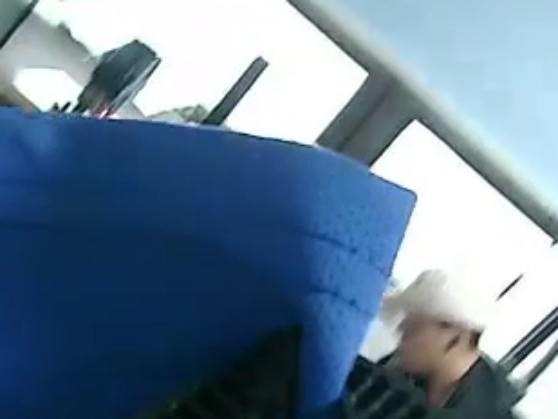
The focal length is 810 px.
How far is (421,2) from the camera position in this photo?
2.391 meters

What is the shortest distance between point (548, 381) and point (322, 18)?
135.2 centimetres

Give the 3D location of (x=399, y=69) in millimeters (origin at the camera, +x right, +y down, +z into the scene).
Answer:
(361, -418, 2419)

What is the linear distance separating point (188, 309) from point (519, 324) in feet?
8.616

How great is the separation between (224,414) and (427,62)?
94.66 inches

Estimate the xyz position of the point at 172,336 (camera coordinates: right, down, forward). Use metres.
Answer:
(-0.018, 0.022, 0.139)

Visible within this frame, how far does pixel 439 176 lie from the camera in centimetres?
260.2

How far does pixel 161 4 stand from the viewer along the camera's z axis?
2.658m

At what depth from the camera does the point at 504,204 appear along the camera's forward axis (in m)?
2.582

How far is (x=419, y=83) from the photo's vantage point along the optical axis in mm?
2419

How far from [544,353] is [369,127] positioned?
93.3 cm

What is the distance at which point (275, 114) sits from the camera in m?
2.663

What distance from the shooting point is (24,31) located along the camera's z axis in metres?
2.744

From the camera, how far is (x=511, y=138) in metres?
2.425

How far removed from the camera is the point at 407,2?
2.399 meters

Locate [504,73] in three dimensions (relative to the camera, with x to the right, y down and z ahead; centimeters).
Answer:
(67.1, -40.7, 238.8)

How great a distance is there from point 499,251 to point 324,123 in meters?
0.709
